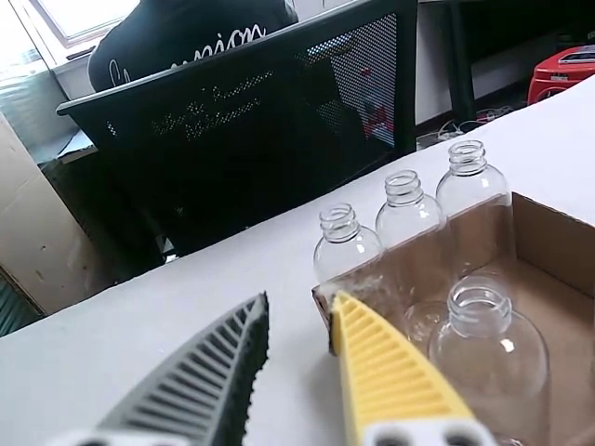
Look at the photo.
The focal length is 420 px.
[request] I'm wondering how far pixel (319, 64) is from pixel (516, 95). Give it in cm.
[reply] 218
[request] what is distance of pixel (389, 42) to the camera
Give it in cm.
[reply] 56
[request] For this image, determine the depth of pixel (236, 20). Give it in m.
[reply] 0.75
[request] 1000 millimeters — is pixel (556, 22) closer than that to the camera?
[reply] No.
